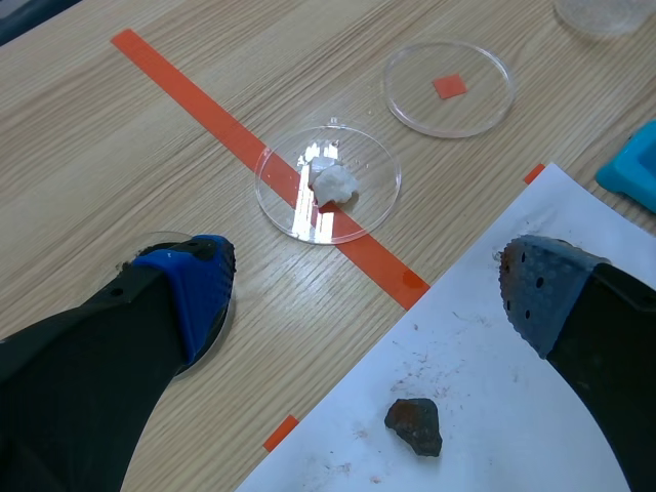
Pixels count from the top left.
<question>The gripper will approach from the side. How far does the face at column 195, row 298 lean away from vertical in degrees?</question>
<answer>about 8°</answer>
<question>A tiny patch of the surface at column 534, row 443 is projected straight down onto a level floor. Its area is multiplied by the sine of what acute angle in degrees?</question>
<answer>about 90°</answer>
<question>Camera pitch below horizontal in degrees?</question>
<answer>about 65°</answer>
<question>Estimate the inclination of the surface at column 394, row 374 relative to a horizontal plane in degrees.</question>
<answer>about 1°</answer>
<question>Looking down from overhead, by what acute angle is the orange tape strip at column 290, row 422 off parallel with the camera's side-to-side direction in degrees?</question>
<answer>about 43°</answer>
